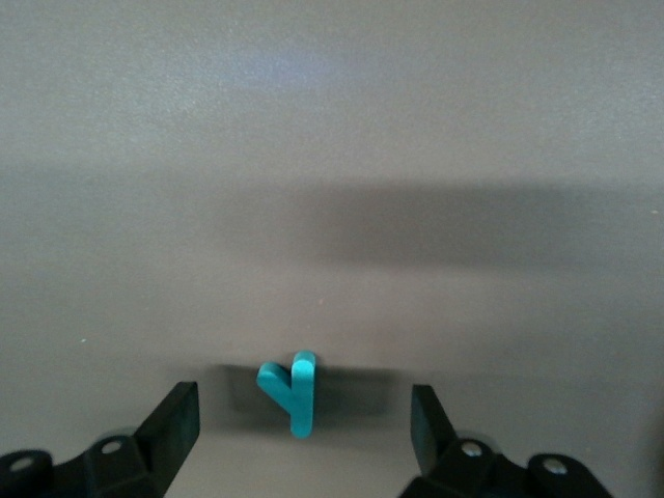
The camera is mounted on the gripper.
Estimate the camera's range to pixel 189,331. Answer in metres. Roughly 0.161m.
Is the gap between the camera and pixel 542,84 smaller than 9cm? No.
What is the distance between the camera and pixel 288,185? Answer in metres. That's 0.145m.
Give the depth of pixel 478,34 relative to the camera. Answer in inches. It's about 5.1in away.
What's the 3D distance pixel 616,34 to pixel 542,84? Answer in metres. They're about 0.026m apart.
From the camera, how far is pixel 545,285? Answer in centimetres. It's roughly 14.8cm from the lens.
